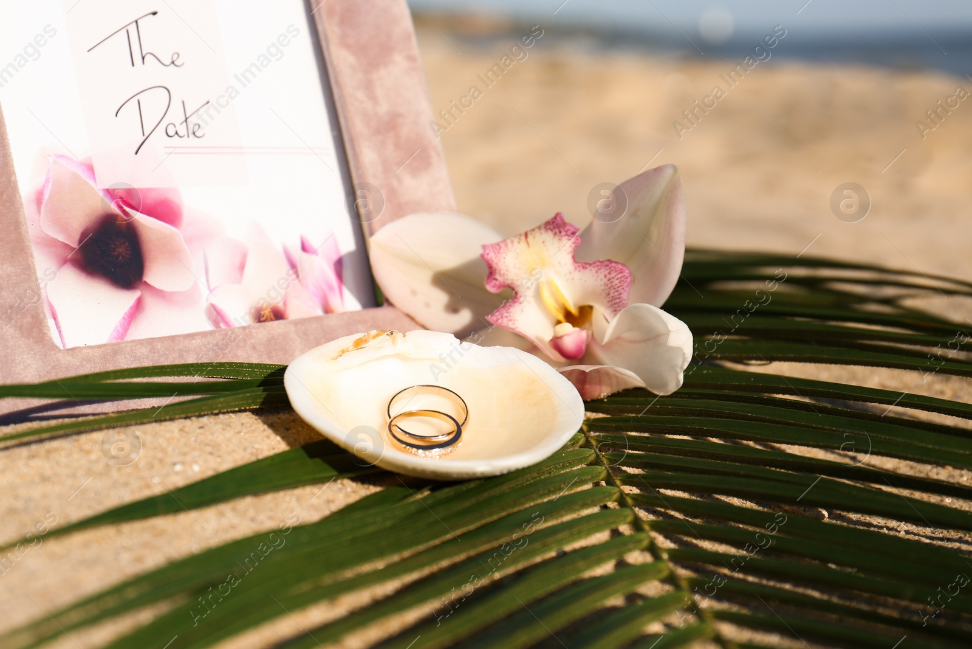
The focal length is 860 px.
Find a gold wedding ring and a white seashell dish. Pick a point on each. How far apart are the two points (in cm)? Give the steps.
Gold wedding ring: pixel (427, 413), depth ≈ 22.0 cm
White seashell dish: pixel (432, 362), depth ≈ 23.2 cm
Offset across the image ≈ 1.2 cm
Depth offset = 23.2 - 22.0 = 1.2 cm
Distance = sqrt(offset across the image^2 + depth offset^2) = sqrt(1.2^2 + 1.2^2) = 1.7 cm
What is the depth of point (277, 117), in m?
0.278
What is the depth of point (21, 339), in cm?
22.0
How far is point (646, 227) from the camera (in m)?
0.259
